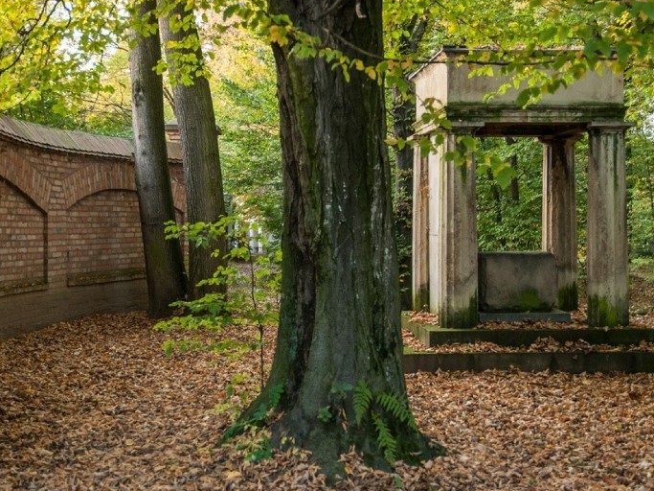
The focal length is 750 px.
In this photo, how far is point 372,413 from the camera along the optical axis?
5.04m

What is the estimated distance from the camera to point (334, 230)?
5.01 m

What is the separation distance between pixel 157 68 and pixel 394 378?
5.12m

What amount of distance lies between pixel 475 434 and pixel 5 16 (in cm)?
650

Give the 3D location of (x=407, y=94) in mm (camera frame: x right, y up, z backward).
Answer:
(490, 919, -4550)

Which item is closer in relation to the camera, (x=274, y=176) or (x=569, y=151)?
(x=569, y=151)

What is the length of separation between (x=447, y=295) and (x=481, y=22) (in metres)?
3.31

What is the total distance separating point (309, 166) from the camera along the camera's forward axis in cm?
502

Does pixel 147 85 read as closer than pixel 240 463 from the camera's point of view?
No

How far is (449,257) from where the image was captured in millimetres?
8819

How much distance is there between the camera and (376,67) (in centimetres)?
454

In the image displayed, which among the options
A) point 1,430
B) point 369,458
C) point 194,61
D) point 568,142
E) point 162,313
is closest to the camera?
point 369,458

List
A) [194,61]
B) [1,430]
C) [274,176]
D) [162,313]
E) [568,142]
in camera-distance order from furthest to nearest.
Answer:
[274,176]
[162,313]
[568,142]
[194,61]
[1,430]

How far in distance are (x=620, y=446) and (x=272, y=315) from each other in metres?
2.94

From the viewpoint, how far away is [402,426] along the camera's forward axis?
5.19 meters

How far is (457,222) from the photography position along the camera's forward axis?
28.9 feet

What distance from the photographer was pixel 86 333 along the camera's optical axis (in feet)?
36.4

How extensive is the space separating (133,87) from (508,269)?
6599 millimetres

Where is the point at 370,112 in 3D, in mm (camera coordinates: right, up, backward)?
(290, 894, -5029)

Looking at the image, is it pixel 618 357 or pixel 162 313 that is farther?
pixel 162 313

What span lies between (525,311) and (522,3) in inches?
336

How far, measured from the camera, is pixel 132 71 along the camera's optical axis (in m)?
12.0

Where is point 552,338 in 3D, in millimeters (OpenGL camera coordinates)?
(2686, -1103, -8918)
